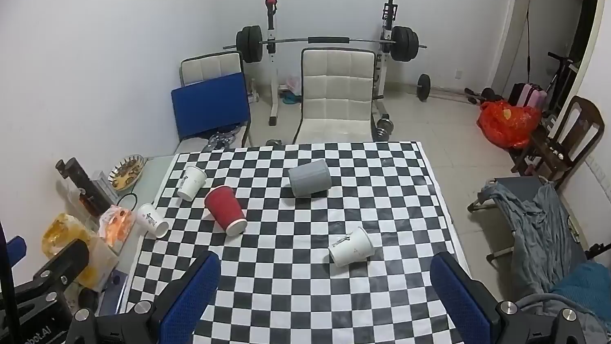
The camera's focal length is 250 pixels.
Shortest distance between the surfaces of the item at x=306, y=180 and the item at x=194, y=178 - 0.266 metres
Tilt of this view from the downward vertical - 43 deg
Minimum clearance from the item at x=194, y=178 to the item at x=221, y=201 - 0.091 metres
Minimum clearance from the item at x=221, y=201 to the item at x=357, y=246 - 0.221 metres
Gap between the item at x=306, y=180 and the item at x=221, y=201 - 0.142 metres
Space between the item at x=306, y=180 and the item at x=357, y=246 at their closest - 0.162 metres
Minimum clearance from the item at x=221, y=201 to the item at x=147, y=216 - 0.137 metres
